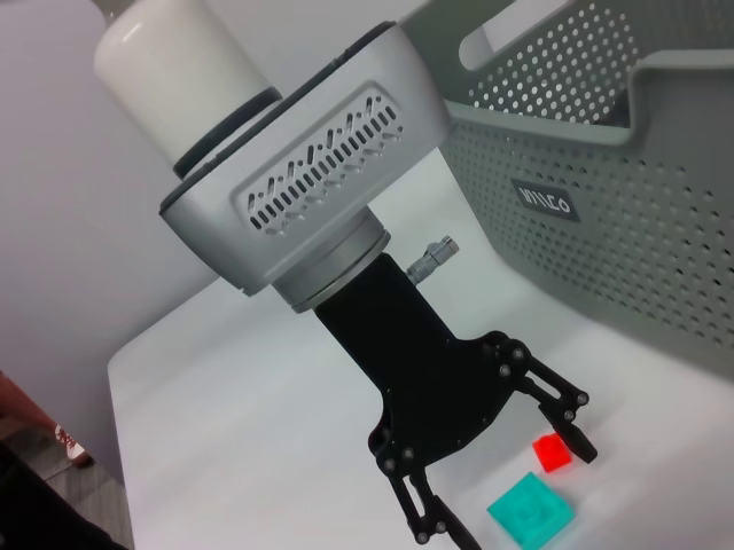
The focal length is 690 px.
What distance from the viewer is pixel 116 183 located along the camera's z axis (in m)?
0.766

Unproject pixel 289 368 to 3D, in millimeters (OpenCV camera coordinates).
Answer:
(-74, 79, 604)

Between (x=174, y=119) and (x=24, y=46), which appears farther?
(x=24, y=46)

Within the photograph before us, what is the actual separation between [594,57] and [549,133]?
0.288 metres

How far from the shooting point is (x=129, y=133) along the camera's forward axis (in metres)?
0.753

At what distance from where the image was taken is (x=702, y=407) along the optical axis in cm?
36.8

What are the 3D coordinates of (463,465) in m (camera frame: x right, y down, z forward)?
(0.054, 0.113, 0.419)

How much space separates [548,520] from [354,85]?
0.768 ft

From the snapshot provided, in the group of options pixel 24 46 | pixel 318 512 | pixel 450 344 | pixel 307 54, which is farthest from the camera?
pixel 307 54

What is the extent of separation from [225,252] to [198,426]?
38.8 centimetres

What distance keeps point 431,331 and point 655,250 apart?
4.79 inches

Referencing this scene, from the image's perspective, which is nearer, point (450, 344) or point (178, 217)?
point (178, 217)

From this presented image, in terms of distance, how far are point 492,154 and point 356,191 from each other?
0.185 m

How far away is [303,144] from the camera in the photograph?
0.831ft

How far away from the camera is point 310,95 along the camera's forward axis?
0.250 meters

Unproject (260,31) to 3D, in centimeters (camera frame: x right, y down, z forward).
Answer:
(-12.6, -27.4, 77.7)

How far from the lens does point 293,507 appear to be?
467mm

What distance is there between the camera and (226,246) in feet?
0.843

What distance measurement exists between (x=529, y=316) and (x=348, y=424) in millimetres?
152

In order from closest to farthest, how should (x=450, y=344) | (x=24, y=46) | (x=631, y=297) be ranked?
(x=450, y=344)
(x=631, y=297)
(x=24, y=46)

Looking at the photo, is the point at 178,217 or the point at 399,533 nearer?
the point at 178,217

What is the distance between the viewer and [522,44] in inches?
21.99

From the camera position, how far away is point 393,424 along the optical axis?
0.317 m
